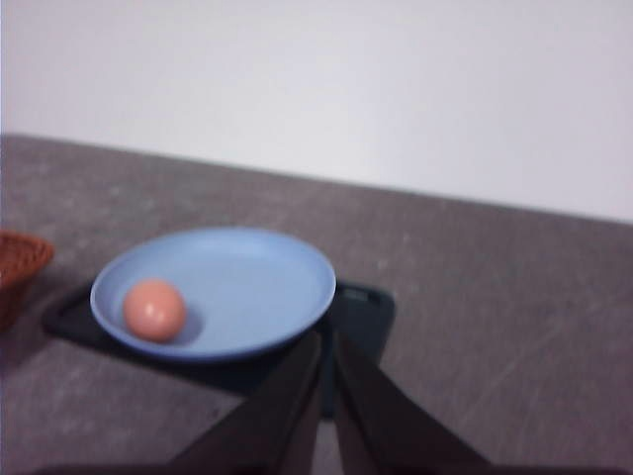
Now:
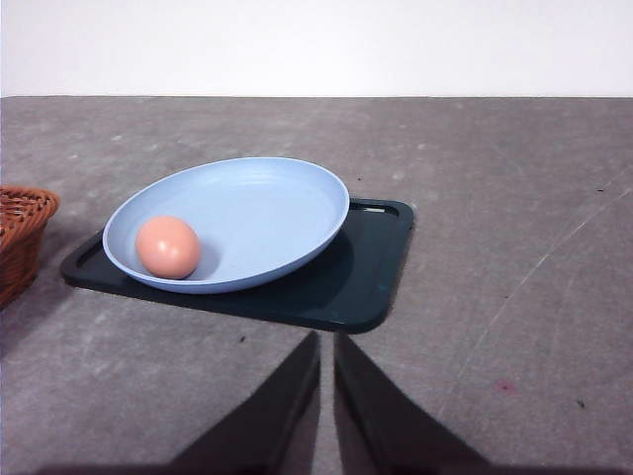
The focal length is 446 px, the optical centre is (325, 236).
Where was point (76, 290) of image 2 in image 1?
[53, 341]
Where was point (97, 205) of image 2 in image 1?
[86, 255]
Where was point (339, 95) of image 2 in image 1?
[334, 178]
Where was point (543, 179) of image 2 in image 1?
[516, 286]
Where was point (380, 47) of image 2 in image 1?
[376, 142]
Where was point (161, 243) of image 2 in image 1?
[149, 306]
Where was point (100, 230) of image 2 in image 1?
[87, 282]
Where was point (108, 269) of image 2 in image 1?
[90, 324]
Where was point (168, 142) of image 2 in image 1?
[165, 202]
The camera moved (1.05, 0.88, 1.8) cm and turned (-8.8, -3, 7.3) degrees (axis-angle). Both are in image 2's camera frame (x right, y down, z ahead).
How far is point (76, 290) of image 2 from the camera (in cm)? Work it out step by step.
Match in image 1: (53, 341)
Lens distortion: small
Corrected for the turn = (53, 341) rotated by (8.8, 3, -7.3) degrees = (101, 299)
Shift in x = 101 − 76 = 25 px
Pixels from centre = 101 − 325 = -224 px
Depth = (focal length × move right − pixels from centre × move ahead) / shift = (446 × 1.05 − (-224) × 1.8) / 25 = (468.3 − (-403.2)) / 25 = 871.5 / 25 = 34.9 cm
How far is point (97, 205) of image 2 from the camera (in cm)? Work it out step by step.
Match in image 1: (86, 255)
Lens distortion: small
Corrected for the turn = (86, 255) rotated by (8.8, 3, -7.3) degrees = (115, 215)
Shift in x = 115 − 97 = 18 px
Pixels from centre = 115 − 325 = -210 px
Depth = (focal length × move right − pixels from centre × move ahead) / shift = (446 × 1.05 − (-210) × 1.8) / 18 = (468.3 − (-378)) / 18 = 846.3 / 18 = 47.0 cm
